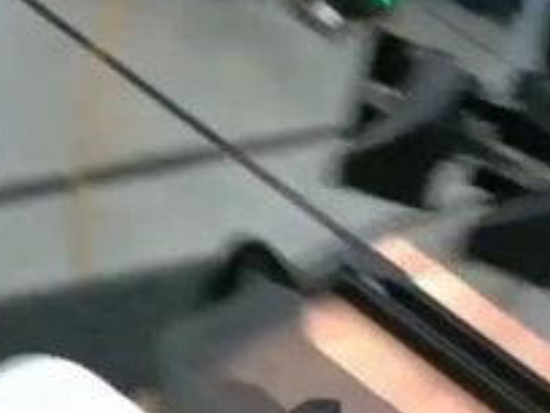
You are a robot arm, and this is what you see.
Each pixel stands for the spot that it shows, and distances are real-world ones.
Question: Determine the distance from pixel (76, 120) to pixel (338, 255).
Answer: 210.7cm or so.

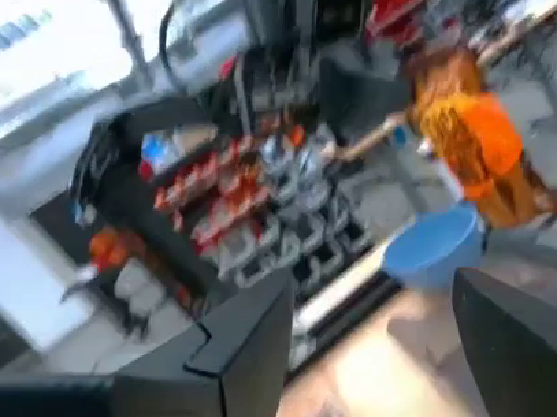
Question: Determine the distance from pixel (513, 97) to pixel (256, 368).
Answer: 418.3cm or so.

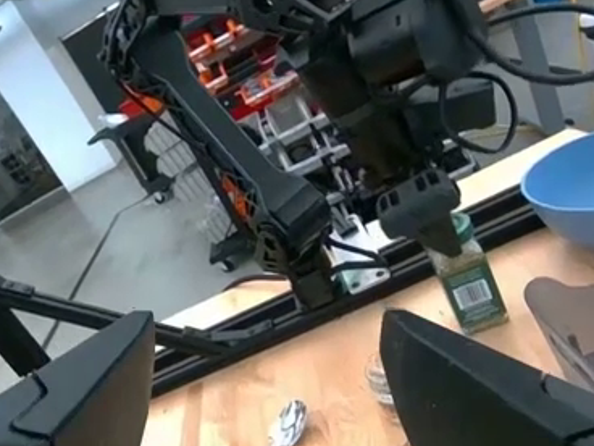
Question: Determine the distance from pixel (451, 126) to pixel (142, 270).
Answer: 310.7cm or so.

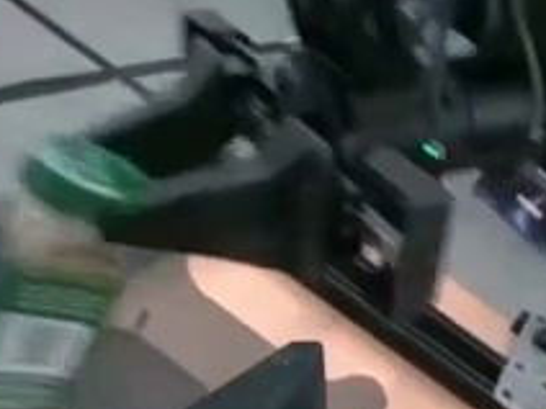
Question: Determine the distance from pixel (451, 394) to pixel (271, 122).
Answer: 42.0cm or so.

